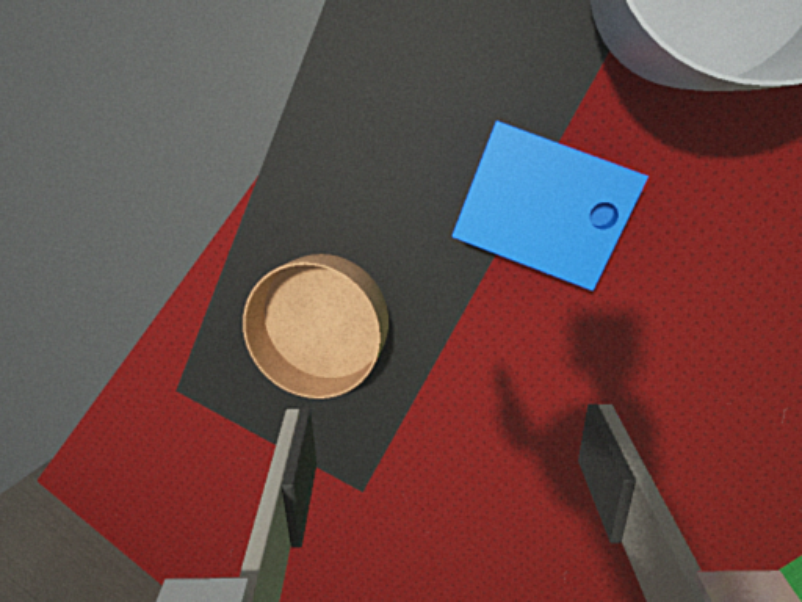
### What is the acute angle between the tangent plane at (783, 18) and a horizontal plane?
0 deg

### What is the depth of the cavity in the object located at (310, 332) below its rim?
1.4 in

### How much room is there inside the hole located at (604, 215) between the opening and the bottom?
0.8 in

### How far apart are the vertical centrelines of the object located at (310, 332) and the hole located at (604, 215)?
9.4 in

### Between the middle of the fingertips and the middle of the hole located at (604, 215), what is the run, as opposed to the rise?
3.2 in

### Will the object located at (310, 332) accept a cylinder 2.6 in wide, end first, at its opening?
yes

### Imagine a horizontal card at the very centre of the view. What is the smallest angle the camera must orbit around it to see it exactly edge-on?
71 deg

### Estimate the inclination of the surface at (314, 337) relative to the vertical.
90 deg

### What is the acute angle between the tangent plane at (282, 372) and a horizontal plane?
88 deg

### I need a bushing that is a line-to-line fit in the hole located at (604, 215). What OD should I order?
0.7 in

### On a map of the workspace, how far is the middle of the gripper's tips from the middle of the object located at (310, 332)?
6.3 in

